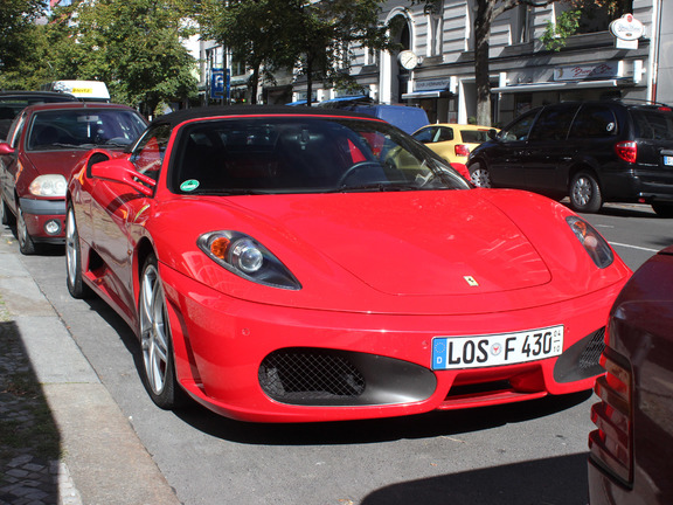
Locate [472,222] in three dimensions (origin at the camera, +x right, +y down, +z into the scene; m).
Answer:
(0.61, -0.13, 3.98)

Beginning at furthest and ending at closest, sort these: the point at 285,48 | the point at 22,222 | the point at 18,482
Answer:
the point at 285,48 > the point at 22,222 > the point at 18,482

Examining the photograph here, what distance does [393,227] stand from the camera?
12.5 feet

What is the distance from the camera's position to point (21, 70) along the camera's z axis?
2150 inches

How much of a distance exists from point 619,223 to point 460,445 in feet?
32.0

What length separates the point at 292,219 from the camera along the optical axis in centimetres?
386

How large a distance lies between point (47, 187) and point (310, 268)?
5337 millimetres

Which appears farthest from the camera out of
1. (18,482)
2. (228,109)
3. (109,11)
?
(109,11)

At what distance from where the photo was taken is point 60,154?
8646 mm

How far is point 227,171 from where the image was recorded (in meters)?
4.48

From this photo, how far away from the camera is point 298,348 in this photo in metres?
3.23

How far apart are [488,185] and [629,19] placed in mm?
9348

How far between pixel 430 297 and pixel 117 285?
7.14 feet

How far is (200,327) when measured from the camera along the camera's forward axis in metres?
3.35

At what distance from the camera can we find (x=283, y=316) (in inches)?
126

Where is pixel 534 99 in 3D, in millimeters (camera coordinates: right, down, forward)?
(6255, -4815, 28217)

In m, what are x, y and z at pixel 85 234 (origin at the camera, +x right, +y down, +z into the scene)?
(-1.62, -0.12, 5.78)

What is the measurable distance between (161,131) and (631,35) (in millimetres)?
20519

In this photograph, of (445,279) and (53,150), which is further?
(53,150)

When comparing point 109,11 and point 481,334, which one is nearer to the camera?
point 481,334

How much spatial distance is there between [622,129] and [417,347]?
1128cm

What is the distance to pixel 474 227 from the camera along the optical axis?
392 cm

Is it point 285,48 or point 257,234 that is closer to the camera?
point 257,234
